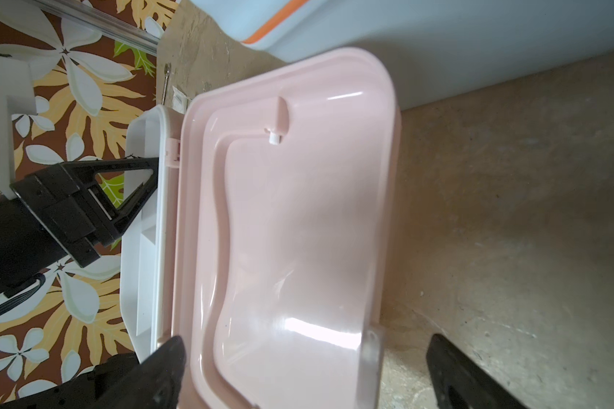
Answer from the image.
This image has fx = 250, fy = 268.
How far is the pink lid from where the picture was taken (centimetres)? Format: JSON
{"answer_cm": 12.7}
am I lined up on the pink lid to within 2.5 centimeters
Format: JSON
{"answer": false}
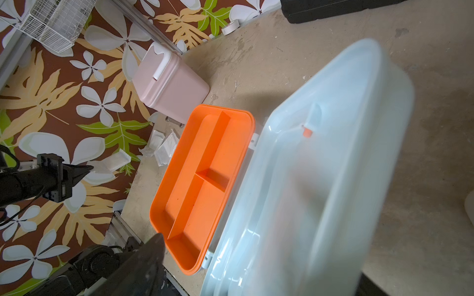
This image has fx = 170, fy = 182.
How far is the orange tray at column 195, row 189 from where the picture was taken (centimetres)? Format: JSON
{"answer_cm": 27.8}
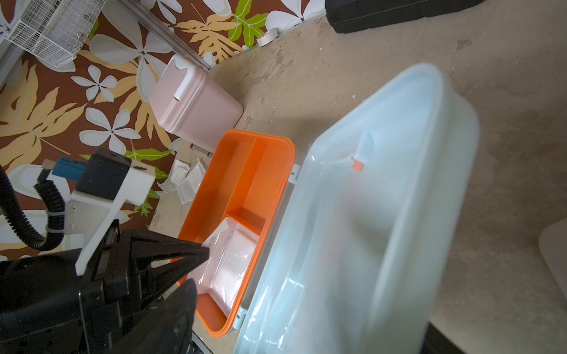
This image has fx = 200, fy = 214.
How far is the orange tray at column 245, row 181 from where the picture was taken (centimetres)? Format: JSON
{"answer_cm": 28.7}
